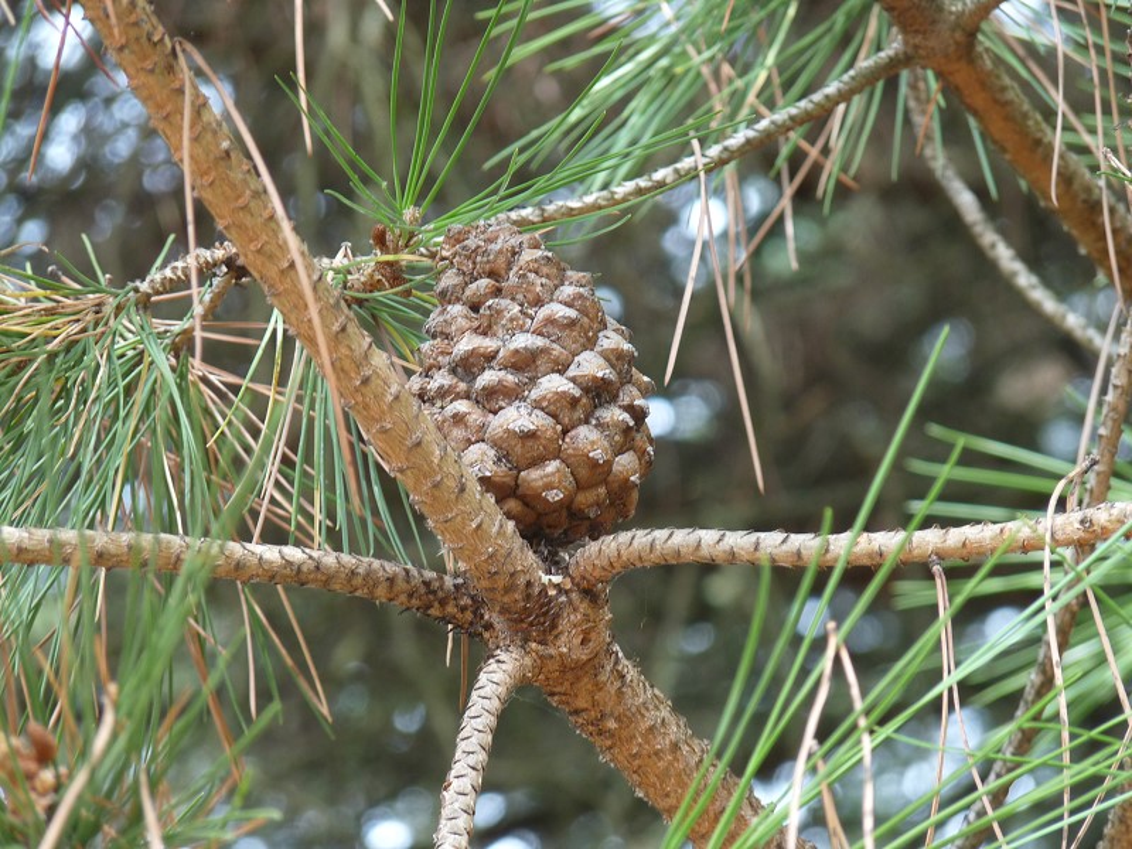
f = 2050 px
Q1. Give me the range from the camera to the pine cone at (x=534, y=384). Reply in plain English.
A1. Its depth is about 59.8 centimeters.

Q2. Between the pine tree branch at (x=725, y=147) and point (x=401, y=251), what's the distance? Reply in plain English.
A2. About 11.2 centimeters, straight-line.

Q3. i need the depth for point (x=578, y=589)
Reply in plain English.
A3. About 56.4 centimeters.

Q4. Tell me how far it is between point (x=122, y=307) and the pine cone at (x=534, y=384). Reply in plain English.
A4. I'd say 14.0 centimeters.

